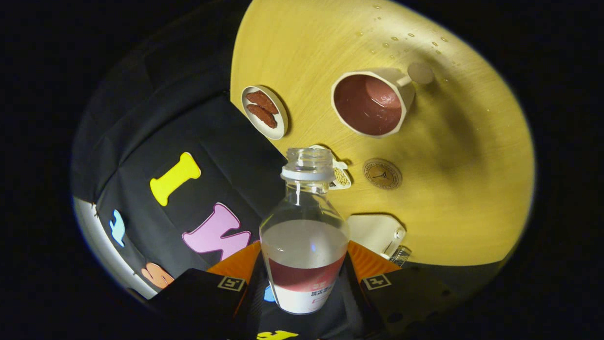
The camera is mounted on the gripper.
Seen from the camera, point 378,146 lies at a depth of 0.280 metres.
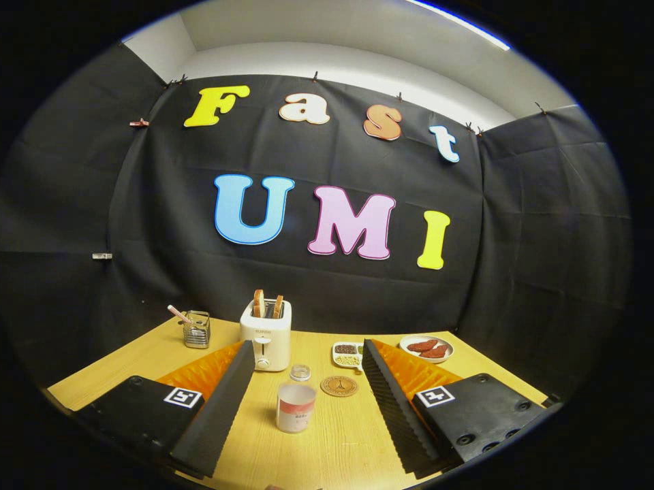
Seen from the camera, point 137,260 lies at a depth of 0.691 metres.
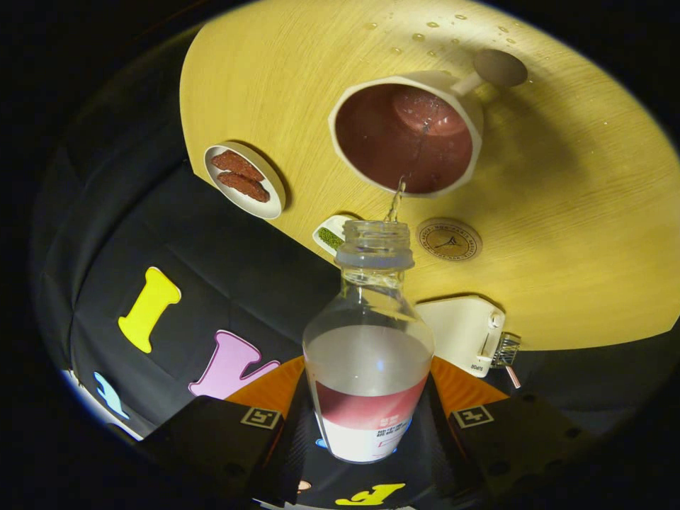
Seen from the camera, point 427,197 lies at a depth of 0.122 metres.
